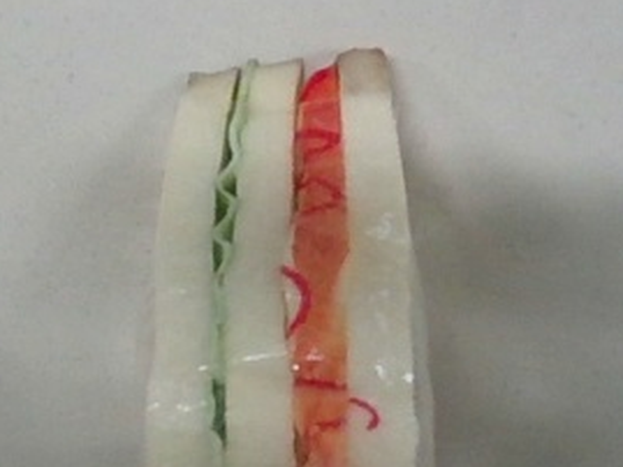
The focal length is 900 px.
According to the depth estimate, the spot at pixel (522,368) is 0.223 metres from the camera.
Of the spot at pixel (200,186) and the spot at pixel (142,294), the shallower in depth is the spot at pixel (200,186).
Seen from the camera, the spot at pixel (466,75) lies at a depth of 0.207 metres.
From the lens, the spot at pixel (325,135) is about 0.195 metres away.
